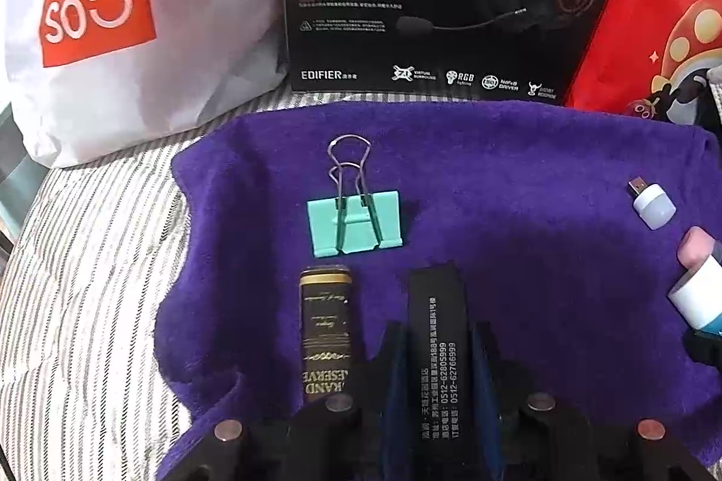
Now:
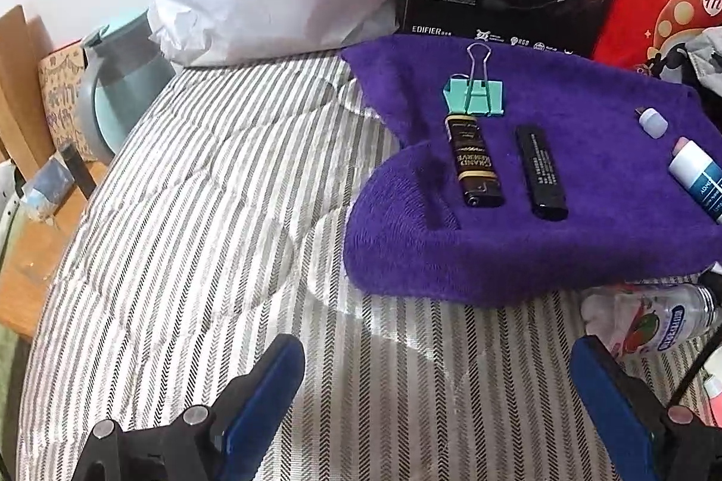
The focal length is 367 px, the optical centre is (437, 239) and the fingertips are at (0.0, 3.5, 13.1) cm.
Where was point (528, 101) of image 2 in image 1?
[458, 196]
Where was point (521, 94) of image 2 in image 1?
[449, 183]
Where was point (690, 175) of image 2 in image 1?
[703, 315]
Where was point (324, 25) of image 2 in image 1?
[166, 105]
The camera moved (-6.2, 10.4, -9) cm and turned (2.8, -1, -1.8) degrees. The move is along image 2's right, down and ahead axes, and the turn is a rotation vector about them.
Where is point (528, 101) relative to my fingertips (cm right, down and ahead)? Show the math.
Same point in image 1: (458, 196)
Lens distortion: too large to triangulate
Estimated depth ≈ 28.5 cm
Right of the camera ≈ 7.6 cm
Down from the camera ≈ -11.6 cm
From the fingertips = (right, down, depth) - fingertips = (7.6, -11.6, 28.5) - (0.0, 3.5, 13.1) = (7.6, -15.1, 15.4) cm
Would closing now pinch that exact spot? no
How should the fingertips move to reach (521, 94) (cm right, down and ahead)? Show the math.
Same point in image 1: (449, 183)
Lens distortion: too large to triangulate
Estimated depth ≈ 28.9 cm
Right of the camera ≈ 7.1 cm
Down from the camera ≈ -12.3 cm
From the fingertips = (right, down, depth) - fingertips = (7.1, -12.3, 28.9) - (0.0, 3.5, 13.1) = (7.1, -15.8, 15.8) cm
Would closing now pinch that exact spot? no
